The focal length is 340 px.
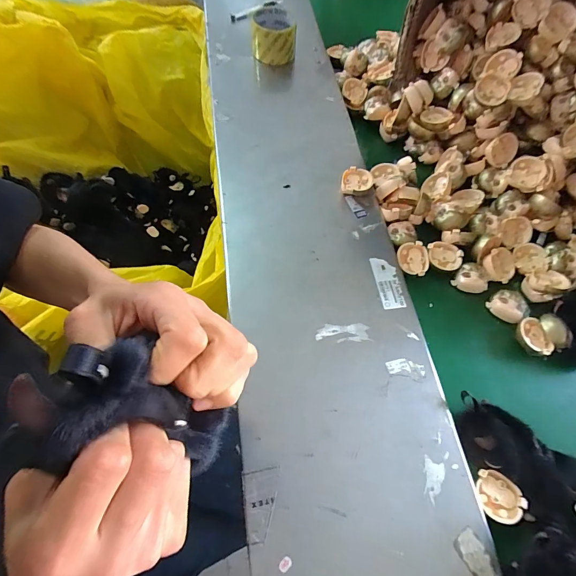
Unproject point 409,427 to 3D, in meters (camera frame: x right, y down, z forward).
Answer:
(0.138, 0.157, 0.372)

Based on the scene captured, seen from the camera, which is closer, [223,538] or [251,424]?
[251,424]

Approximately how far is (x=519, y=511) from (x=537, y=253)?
1.160ft

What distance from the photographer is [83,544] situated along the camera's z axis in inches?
5.71

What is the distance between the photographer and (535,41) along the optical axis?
0.52m

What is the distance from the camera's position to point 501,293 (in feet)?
1.54

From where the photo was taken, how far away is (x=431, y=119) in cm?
57.3

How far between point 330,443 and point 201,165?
808 mm

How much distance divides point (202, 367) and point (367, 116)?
610 mm

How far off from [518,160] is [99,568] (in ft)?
2.17

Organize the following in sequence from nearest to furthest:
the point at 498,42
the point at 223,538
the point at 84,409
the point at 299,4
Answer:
1. the point at 84,409
2. the point at 223,538
3. the point at 498,42
4. the point at 299,4

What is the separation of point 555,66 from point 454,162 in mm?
186

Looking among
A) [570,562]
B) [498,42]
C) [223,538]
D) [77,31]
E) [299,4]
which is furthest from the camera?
[77,31]

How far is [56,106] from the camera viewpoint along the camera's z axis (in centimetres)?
81.7

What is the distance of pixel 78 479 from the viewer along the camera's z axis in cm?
14.1

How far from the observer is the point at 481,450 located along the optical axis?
36.4 cm

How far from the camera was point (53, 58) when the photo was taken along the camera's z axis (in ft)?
2.53

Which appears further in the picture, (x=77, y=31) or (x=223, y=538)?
(x=77, y=31)

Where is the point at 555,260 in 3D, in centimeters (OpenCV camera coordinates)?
(39.3, -4.0, 48.9)

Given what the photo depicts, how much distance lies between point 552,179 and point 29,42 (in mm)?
1019

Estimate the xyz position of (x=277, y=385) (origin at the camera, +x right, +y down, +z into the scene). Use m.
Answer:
(-0.011, 0.115, 0.393)

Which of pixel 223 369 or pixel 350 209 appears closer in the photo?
pixel 223 369

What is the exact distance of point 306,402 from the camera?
38.4cm
